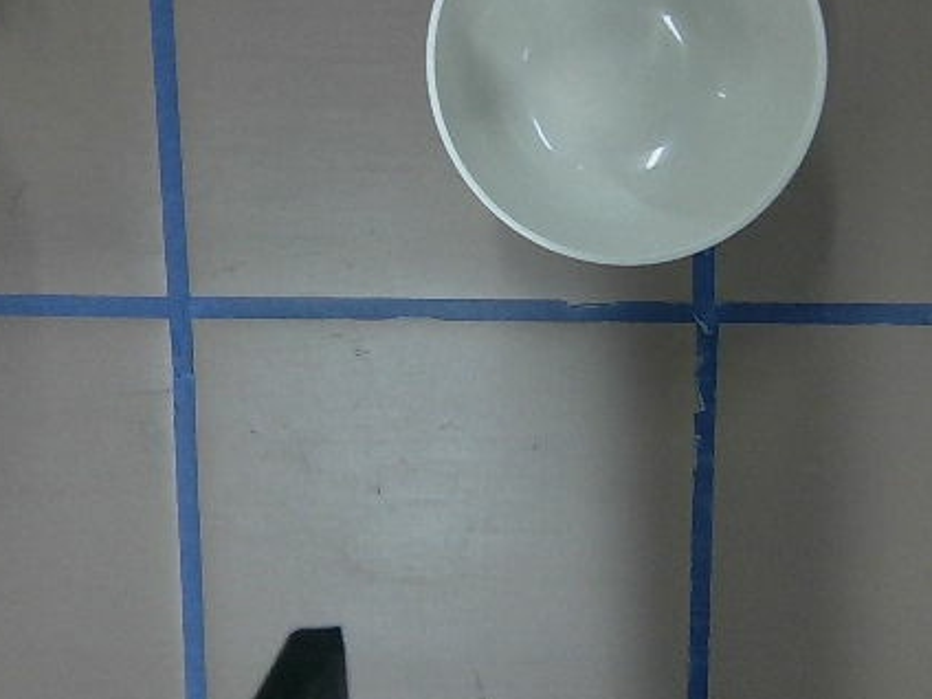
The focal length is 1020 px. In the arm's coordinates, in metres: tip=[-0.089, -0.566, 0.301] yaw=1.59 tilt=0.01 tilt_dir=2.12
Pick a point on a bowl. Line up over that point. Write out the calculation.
Bowl: at (627, 38)
Going straight down, the gripper lands at: (596, 332)
Error right in the picture: about 0.017 m
Error up in the picture: about 0.133 m
Picture right, in the arm's axes = (cos(yaw), sin(yaw)) = (cos(1.59), sin(1.59)) = (-0.019, 1.000)
Picture up, in the arm's axes = (-sin(yaw), cos(yaw)) = (-1.000, -0.019)
Move = error right * picture right + error up * picture up = 0.017 * (-0.019, 1.000) + 0.133 * (-1.000, -0.019) = (-0.133, 0.014) m
New position = tip + move = (-0.089, -0.566) + (-0.133, 0.014) = (-0.222, -0.552) m
Length of the move = sqrt((-0.133)^2 + 0.014^2) = 0.134 m
Lined up before moving (within 0.02 m)? 0.134 >= 0.02, so no
